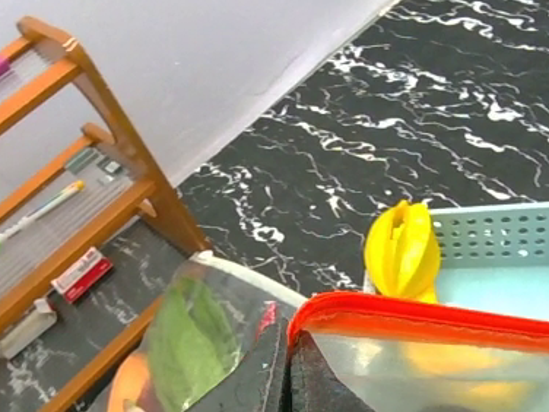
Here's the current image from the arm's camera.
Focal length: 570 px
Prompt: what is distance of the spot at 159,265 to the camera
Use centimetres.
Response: ~70.3 centimetres

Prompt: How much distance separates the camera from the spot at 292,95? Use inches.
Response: ~33.5 inches

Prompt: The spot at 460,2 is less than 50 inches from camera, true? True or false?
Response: true

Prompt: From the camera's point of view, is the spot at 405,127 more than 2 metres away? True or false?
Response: false

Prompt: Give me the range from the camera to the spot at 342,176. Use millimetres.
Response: ~709 millimetres

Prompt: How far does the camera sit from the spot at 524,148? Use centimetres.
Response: ~64.9 centimetres

